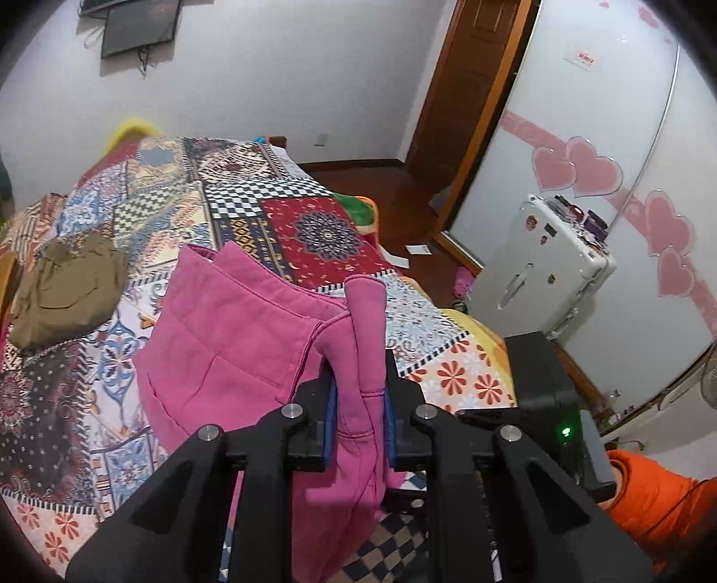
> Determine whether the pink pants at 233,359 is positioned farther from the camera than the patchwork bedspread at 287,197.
No.
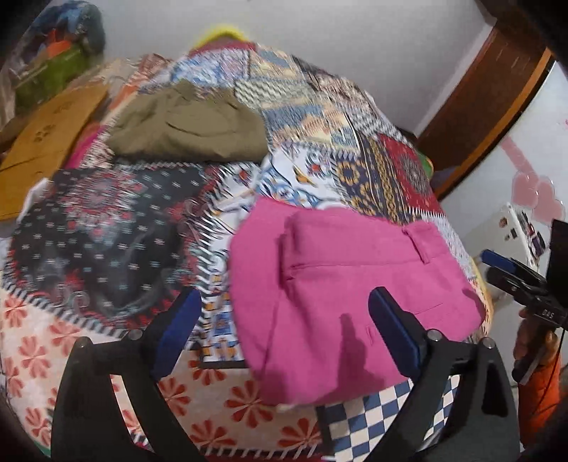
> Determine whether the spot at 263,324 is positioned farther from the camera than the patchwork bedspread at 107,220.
No.
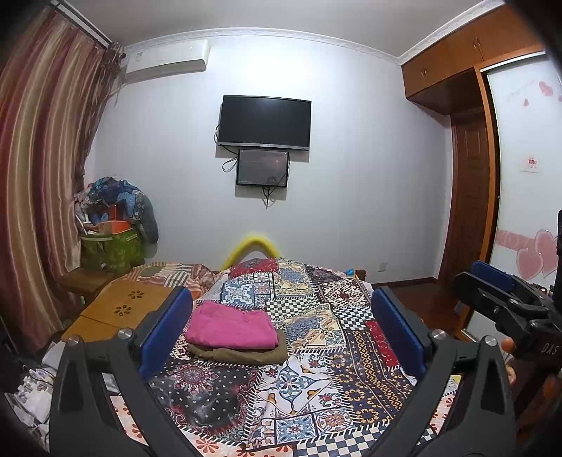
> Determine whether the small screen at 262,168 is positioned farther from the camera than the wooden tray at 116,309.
Yes.
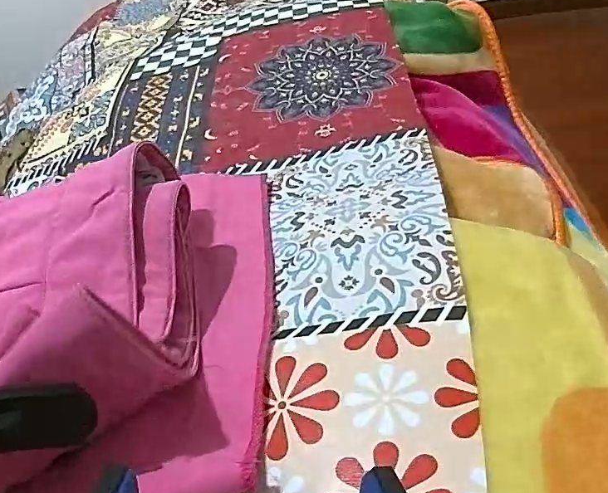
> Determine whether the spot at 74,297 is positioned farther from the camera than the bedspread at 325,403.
No.
